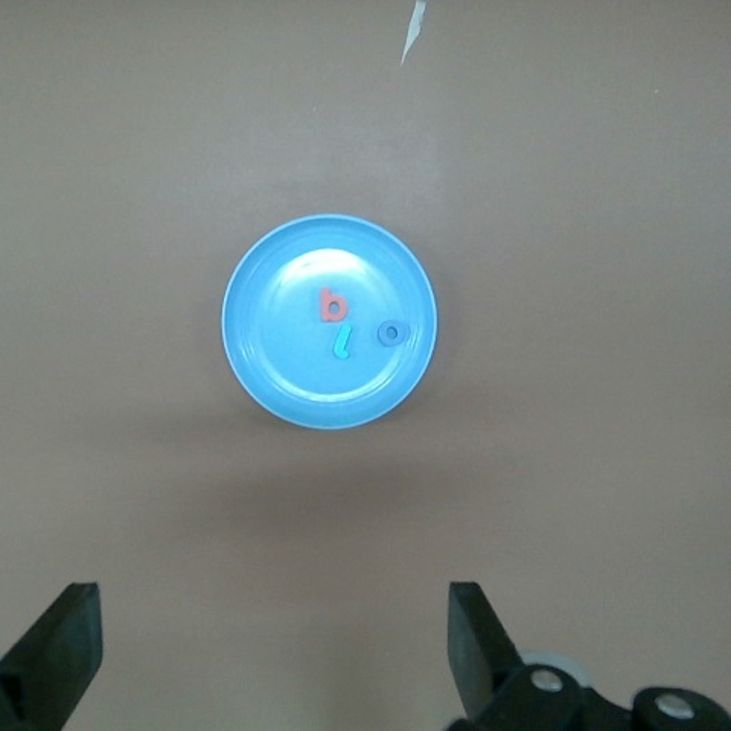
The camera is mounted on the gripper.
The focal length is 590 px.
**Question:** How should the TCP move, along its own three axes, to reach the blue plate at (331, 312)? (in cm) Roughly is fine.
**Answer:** Right: 3 centimetres; up: 8 centimetres; forward: 40 centimetres

